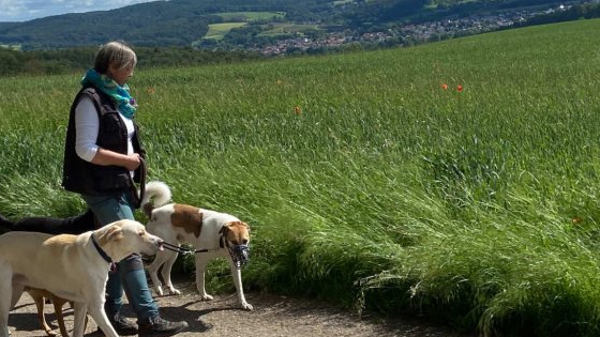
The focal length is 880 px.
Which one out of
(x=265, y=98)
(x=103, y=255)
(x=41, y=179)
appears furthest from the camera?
(x=265, y=98)

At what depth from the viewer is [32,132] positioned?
14131mm

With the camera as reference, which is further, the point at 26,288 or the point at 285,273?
the point at 285,273

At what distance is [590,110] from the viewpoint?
43.3ft

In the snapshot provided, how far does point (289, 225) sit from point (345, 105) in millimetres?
8841

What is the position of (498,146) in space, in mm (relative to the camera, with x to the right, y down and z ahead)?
(2159, -245, 9556)

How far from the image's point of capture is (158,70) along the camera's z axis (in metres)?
46.2

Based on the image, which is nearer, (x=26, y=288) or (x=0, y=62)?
(x=26, y=288)

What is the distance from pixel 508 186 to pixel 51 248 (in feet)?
13.4

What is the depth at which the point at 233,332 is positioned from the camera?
6.58m

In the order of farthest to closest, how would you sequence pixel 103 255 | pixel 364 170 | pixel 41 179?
pixel 41 179 > pixel 364 170 > pixel 103 255

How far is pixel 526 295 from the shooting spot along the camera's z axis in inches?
234

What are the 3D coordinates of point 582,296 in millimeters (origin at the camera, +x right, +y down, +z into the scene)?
(1850, 842, 5777)

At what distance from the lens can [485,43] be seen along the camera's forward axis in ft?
193

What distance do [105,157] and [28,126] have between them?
30.8 feet

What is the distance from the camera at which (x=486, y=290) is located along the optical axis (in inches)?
246

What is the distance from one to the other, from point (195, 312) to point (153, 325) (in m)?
0.76

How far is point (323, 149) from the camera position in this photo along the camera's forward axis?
35.2ft

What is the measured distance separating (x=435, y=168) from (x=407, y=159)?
2.38ft

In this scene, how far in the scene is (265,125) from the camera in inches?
533

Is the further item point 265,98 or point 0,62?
point 0,62

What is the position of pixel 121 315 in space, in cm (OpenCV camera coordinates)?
(-139, 114, 683)

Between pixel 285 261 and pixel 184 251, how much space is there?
3.89ft
